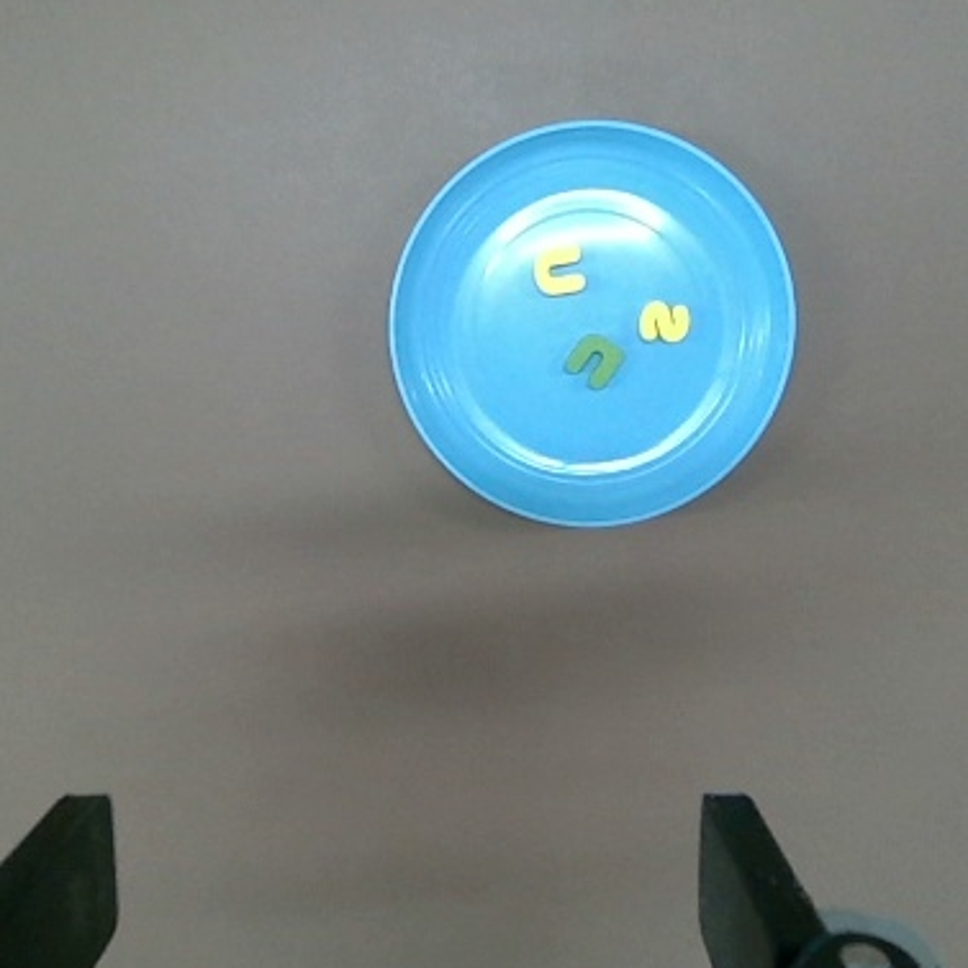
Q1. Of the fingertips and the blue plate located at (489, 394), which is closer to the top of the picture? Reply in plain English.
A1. The blue plate located at (489, 394) is nearer the top of the picture than the fingertips.

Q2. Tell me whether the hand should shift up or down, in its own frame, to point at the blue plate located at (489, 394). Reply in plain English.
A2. To aim directly at the blue plate located at (489, 394), the end effector must shift, in its own frame, up.

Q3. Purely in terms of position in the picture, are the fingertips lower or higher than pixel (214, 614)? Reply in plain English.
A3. In the picture, the fingertips appear lower than pixel (214, 614).

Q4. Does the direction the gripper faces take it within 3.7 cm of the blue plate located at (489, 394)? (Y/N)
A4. N

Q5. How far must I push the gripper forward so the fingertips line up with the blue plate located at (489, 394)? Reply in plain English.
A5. For the fingertips to be even with the blue plate located at (489, 394), the arm must advance 350 mm.

